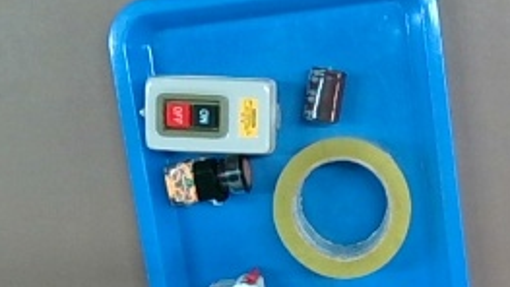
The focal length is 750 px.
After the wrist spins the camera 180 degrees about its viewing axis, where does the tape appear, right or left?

left

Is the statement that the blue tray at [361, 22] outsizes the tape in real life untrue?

no

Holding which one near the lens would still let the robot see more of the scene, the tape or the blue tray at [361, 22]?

the tape

